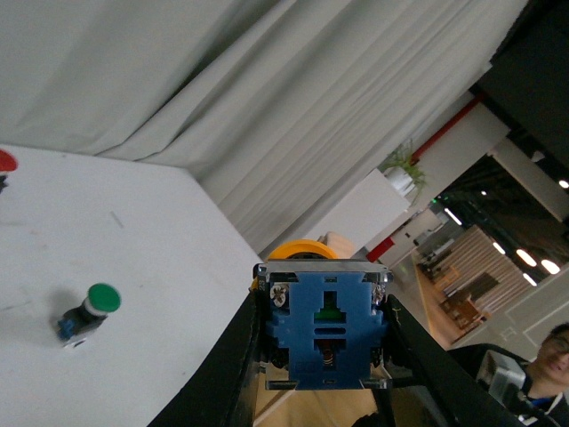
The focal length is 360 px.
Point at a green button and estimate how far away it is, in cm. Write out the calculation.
Position in the image: (103, 295)
Opposite edges: (88, 297), (119, 297)
Apparent size = 119 − 88 = 31 px
True size ≈ 3.2 cm
Distance = focal length × true size ÷ apparent size = 360 × 3.2 ÷ 31 = 37.2 cm
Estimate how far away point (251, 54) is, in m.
0.725
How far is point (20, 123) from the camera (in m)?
0.510
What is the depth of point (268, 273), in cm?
8.9
